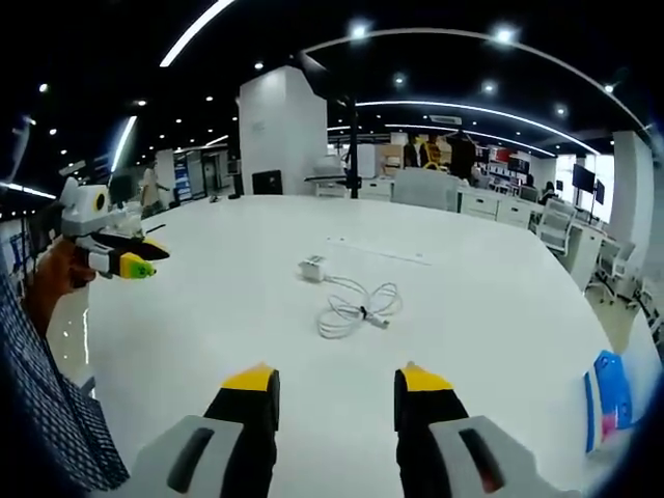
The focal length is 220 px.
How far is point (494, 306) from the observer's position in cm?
28.5

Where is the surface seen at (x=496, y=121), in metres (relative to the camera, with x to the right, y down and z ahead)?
(4.237, -3.690, 3.663)

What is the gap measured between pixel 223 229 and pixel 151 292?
39.8 centimetres

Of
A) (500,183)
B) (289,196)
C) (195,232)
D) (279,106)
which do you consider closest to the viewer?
(195,232)

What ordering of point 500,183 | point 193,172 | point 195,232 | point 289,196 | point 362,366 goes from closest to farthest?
point 362,366 < point 195,232 < point 289,196 < point 500,183 < point 193,172

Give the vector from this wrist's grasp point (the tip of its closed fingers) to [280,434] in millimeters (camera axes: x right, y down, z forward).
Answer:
(-58, 94, 15)

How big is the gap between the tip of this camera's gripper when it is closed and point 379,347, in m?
0.127

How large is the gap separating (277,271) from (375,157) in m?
2.269

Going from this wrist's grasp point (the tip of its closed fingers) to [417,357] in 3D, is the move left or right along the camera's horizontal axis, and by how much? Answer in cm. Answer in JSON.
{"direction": "right", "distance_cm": 8.3}

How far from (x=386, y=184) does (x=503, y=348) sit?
7.074 feet

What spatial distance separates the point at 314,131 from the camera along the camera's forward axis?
282.7 cm

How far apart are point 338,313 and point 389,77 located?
4591mm

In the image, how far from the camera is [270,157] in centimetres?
266.7

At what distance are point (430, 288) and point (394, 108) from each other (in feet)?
19.710

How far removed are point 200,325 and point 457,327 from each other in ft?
1.186

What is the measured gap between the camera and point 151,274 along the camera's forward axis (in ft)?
0.612

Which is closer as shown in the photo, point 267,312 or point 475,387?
point 475,387

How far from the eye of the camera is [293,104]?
232.5 centimetres

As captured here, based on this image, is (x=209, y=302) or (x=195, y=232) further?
(x=195, y=232)

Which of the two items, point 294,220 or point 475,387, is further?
point 294,220

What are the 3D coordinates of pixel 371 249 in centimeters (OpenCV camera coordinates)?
(8.5, -2.9, 49.8)

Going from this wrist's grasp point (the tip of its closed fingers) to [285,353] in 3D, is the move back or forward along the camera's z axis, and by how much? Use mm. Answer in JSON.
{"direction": "forward", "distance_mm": 106}

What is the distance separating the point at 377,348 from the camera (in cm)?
23.9

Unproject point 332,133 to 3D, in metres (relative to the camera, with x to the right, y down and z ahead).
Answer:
(-0.058, -3.121, 4.649)

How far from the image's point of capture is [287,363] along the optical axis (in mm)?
220

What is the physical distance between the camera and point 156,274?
1.320ft

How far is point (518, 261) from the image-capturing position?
0.423m
